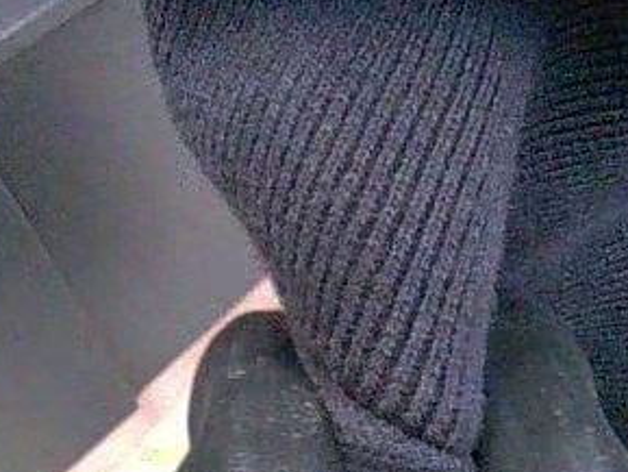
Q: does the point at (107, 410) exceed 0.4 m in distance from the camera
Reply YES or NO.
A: YES
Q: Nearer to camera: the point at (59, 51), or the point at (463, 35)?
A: The point at (463, 35)
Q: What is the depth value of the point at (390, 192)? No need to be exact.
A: 0.07 m
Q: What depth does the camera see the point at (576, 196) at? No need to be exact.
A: 0.09 m
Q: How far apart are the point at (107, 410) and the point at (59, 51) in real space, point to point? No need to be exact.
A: 0.29 m
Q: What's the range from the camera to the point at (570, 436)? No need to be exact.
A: 0.07 m
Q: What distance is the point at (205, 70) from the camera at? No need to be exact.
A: 0.07 m
